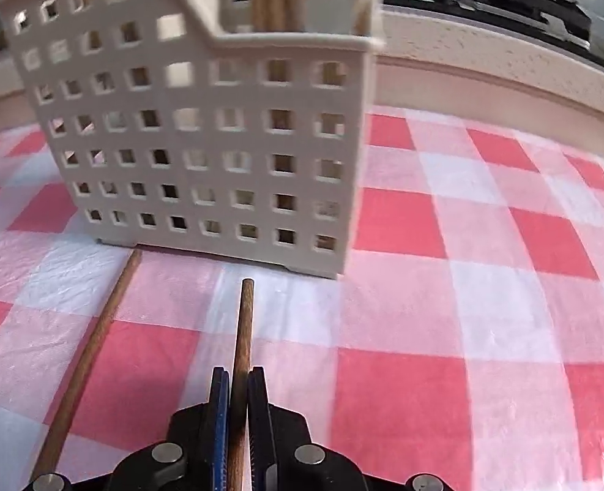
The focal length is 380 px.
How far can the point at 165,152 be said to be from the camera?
0.144 meters

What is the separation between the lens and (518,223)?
217 millimetres

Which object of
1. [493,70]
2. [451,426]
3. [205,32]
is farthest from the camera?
[493,70]

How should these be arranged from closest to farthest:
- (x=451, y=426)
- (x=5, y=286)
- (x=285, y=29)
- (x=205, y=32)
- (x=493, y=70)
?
(x=205, y=32), (x=451, y=426), (x=285, y=29), (x=5, y=286), (x=493, y=70)

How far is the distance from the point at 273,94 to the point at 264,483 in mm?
111

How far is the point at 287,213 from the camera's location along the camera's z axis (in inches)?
6.04

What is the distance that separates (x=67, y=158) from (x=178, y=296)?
8.9 centimetres

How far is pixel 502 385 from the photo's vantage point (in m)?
0.137

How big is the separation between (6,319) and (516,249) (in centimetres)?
28.9

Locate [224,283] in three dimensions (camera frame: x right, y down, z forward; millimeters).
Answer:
(-36, 18, 174)

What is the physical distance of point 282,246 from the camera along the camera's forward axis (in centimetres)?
16.7

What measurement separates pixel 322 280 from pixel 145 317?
0.084m

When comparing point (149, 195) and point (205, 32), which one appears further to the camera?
point (149, 195)

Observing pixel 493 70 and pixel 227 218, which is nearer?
pixel 227 218

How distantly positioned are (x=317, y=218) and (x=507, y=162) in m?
0.214

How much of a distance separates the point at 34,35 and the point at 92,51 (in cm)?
3.1

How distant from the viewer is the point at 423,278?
0.180 meters

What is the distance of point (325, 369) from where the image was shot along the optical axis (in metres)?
0.143

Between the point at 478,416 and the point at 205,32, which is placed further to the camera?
the point at 478,416

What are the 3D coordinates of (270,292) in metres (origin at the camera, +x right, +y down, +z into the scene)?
(-0.014, 0.021, 0.170)

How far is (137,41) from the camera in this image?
110mm

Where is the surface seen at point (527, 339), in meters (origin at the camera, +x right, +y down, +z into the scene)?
(0.109, 0.040, 0.154)

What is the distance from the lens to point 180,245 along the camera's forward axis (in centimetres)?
18.0
